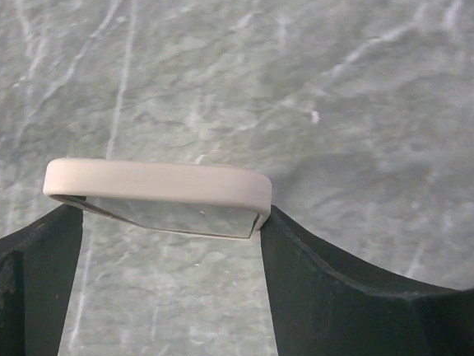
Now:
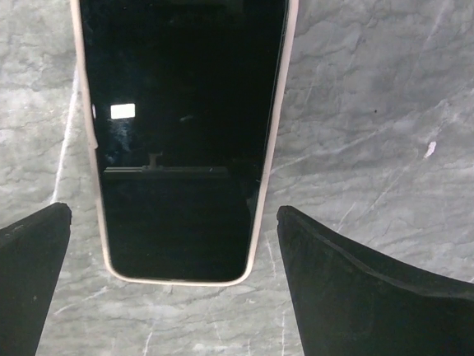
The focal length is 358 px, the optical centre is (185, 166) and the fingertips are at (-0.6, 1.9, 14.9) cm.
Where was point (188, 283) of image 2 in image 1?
[178, 247]
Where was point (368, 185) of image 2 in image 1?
[283, 150]
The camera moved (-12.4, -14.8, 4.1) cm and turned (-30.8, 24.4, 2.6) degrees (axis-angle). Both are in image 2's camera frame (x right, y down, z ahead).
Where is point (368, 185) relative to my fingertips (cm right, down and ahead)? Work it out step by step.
Same point in image 1: (283, 150)
Lens distortion: small
Corrected for the turn = (283, 150) rotated by (30.8, -24.4, -2.6) degrees = (121, -71)
Shift in y = -71 - 185 = -256 px
Pixels from centre = -71 - 166 = -237 px
Depth = (focal length * move down - pixels from centre * move ahead) / shift = (358 * (-14.8) - (-237) * 4.1) / (-256) = (-5298.4 - (-971.7)) / (-256) = -4326.7 / (-256) = 16.9 cm
Right of the camera = (x - centre x) * depth / focal length = (368 - 185) * 16.9 / 358 = 8.6 cm
Down from the camera = (y - centre y) * depth / focal length = (185 - 166) * 16.9 / 358 = 0.9 cm
From the fingertips = (right, down, depth) - fingertips = (8.6, 0.9, 16.9) - (-0.6, 1.9, 14.9) = (9.2, -1.0, 2.0) cm
Between the fingers? no
